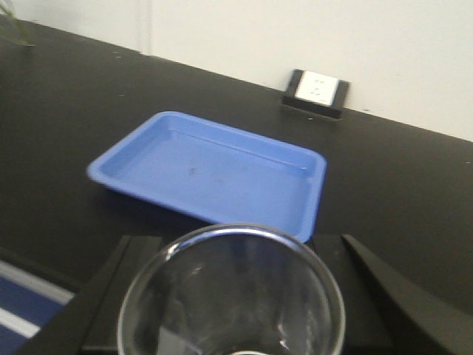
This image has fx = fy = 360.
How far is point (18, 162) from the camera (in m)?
0.57
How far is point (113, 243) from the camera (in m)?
0.46
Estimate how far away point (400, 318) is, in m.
0.08
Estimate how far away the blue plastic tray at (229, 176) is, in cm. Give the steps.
Real size ≈ 33.3 cm
Opposite edges: (116, 144), (318, 202)
Size in pixels = √((318 − 116)² + (202 − 144)²) = 210 px
Depth = focal length × real size / size in pixels = 360 × 33.3 / 210 = 57.1 cm
